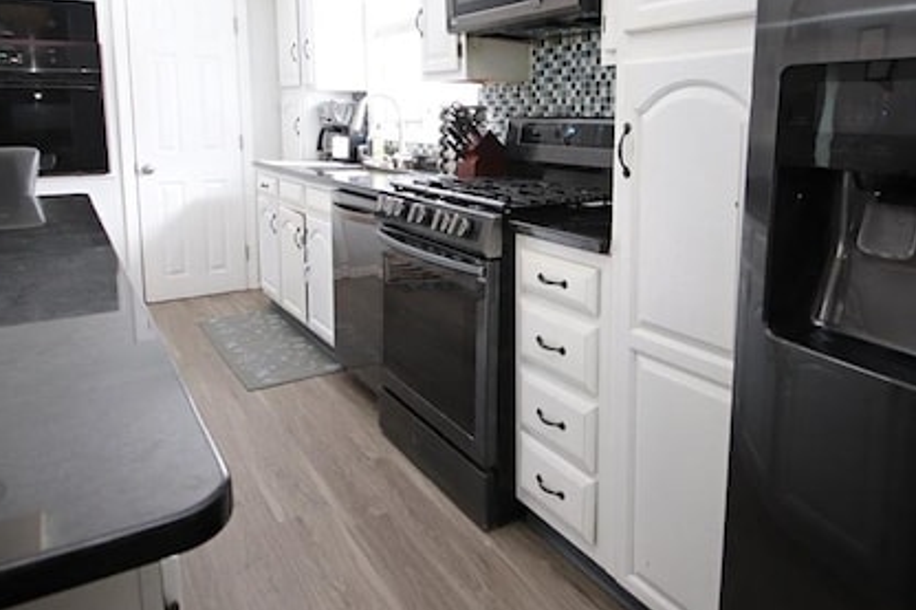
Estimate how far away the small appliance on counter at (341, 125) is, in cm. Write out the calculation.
Edge pixels: (337, 99), (337, 160)
True size ~ 39.3 cm
Size in pixels = 160 - 99 = 61 px
Focal length ~ 700 px
Depth = focal length * true size / size in pixels = 700 * 39.3 / 61 = 451.0 cm
